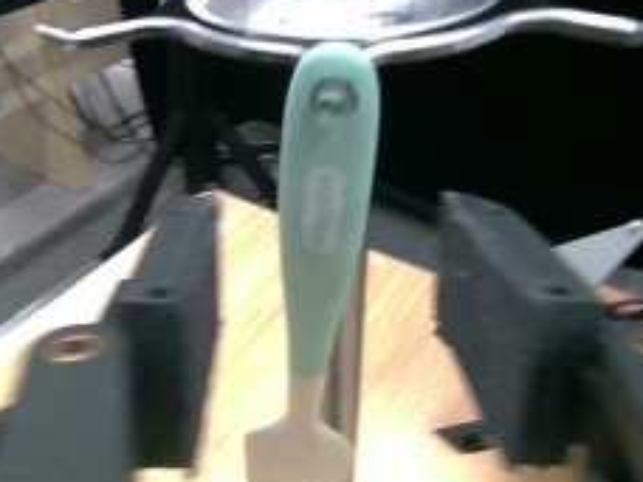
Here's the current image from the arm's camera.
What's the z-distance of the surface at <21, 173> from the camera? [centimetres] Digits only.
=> 186.6
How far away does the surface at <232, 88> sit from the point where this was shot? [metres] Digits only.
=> 2.067
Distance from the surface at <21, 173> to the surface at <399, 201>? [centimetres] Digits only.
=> 118.3
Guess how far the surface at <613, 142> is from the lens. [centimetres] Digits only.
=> 140.4
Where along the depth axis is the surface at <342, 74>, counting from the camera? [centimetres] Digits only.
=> 10.3
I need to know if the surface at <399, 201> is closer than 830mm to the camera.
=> no
